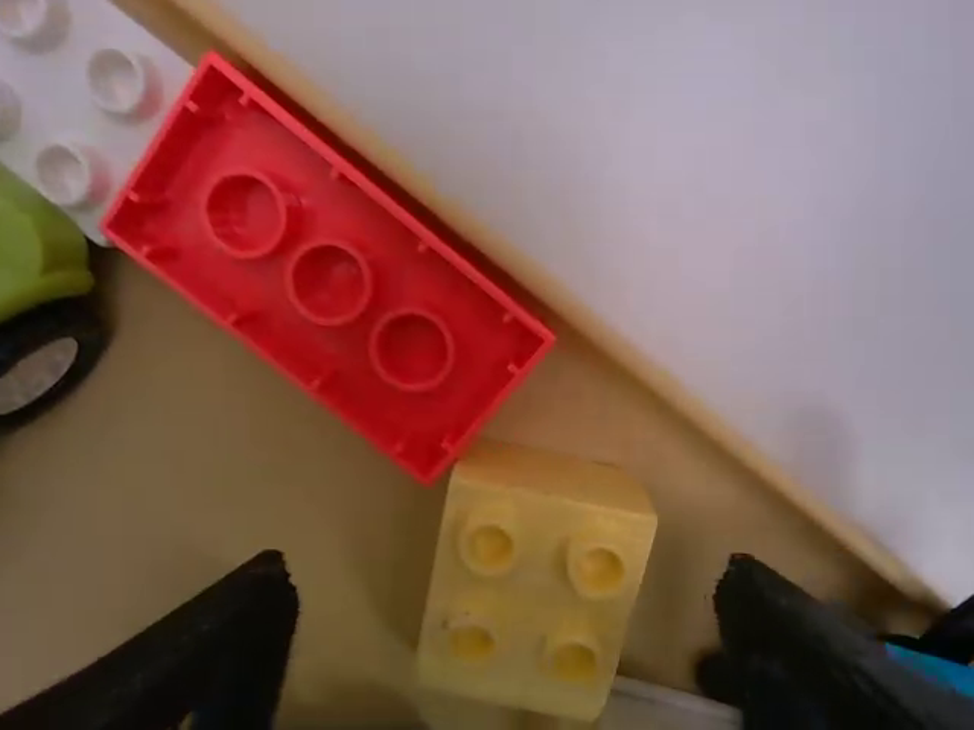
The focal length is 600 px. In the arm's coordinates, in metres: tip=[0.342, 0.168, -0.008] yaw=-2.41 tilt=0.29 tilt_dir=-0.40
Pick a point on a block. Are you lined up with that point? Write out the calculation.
Block: at (545, 533)
Spot straight below the gripper: (503, 586)
Offset right in the picture ~ 0.007 m
Offset up in the picture ~ 0.010 m
Picture right, in the arm's axes = (cos(yaw), sin(yaw)) = (cos(-2.41), sin(-2.41)) = (-0.744, -0.668)
Picture up, in the arm's axes = (-sin(yaw), cos(yaw)) = (0.668, -0.744)
Move = offset right * picture right + offset up * picture up = 0.007 * (-0.744, -0.668) + 0.010 * (0.668, -0.744) = (0.001, -0.012) m
Goal = tip + move = (0.342, 0.168) + (0.001, -0.012) = (0.343, 0.156) m
Distance to move = sqrt(0.001**2 + (-0.012)**2) = 0.012 m
Lined up (within 0.02 m)? 0.012 < 0.02, so yes
